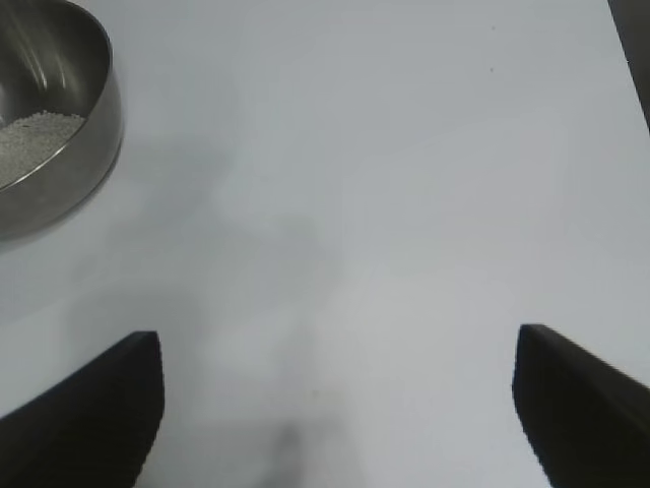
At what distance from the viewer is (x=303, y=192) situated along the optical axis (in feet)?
1.279

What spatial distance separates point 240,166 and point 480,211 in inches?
7.25

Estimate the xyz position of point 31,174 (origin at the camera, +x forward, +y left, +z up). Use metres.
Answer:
(0.302, 0.170, 0.034)

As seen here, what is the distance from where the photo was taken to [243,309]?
34.2 cm

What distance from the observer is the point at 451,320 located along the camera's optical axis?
0.336m

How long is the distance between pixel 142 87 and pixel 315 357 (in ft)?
0.918

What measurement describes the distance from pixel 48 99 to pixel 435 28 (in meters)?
0.341

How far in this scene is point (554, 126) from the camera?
418mm

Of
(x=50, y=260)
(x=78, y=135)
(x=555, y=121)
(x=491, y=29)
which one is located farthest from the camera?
(x=491, y=29)

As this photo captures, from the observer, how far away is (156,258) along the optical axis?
14.29 inches

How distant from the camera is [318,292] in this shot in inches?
13.70

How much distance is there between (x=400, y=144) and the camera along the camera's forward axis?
41.2cm

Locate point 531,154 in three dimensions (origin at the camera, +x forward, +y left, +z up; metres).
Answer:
(0.405, -0.157, 0.061)

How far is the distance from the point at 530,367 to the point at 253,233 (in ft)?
0.916

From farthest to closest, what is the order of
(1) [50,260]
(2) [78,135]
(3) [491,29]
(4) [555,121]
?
(3) [491,29], (4) [555,121], (1) [50,260], (2) [78,135]

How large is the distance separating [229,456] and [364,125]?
0.262 m

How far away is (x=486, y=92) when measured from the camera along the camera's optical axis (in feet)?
1.441

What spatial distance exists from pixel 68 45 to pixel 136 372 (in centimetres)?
39.2

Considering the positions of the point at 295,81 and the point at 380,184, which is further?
the point at 295,81

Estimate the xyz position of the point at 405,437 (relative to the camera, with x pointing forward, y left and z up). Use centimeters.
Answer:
(29.9, -4.4, -11.7)

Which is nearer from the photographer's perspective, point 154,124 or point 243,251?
point 243,251

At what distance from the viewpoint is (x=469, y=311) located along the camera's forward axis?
1.114 ft

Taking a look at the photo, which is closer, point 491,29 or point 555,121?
point 555,121
